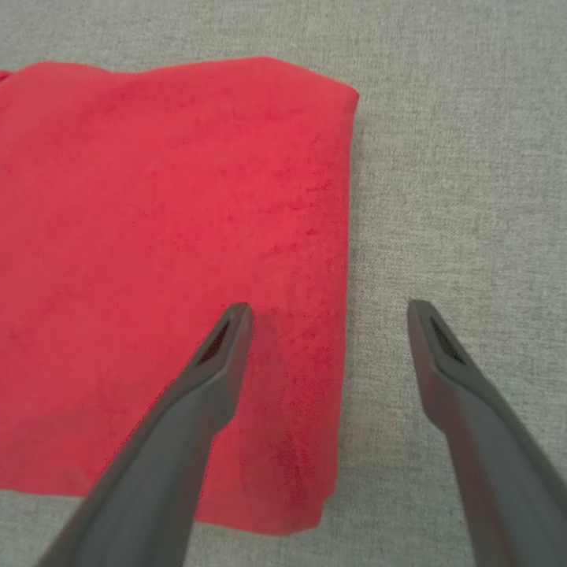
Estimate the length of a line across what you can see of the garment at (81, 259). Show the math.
True size ≈ 15.1 cm
Edge pixels: (70, 494), (91, 68)
Size in pixels = √((91 − 70)² + (494 − 68)²) = 427 px
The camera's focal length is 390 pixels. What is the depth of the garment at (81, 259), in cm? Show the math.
Depth = focal length × true size / size in pixels = 390 × 15.1 / 427 = 13.8 cm
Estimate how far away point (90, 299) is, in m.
0.133
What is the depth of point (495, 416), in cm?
7.1
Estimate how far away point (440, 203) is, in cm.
14.2
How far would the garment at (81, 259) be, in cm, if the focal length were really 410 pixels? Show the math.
Depth = focal length × true size / size in pixels = 410 × 15.1 / 427 = 14.5 cm
